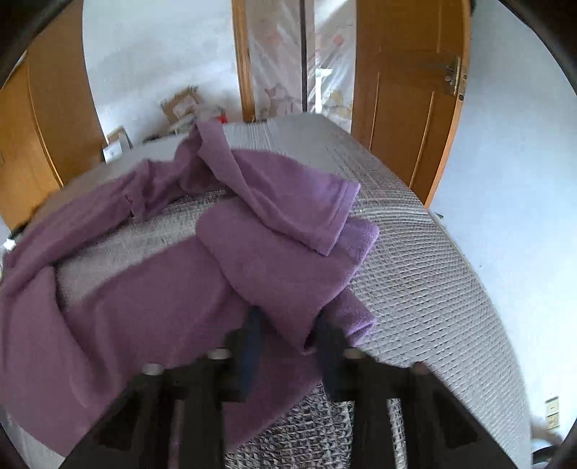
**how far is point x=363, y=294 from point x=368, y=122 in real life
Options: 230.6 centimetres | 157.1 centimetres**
157.1 centimetres

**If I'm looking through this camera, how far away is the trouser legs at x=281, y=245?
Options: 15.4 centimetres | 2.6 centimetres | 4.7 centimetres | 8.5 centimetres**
15.4 centimetres

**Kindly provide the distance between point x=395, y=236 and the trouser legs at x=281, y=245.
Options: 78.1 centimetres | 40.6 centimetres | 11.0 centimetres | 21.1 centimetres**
11.0 centimetres

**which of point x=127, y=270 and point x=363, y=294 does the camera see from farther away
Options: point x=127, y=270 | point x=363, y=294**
point x=127, y=270

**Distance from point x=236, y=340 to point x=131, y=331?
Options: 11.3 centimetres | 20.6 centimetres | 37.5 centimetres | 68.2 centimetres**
11.3 centimetres

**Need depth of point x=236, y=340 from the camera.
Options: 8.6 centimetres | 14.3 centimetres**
8.6 centimetres

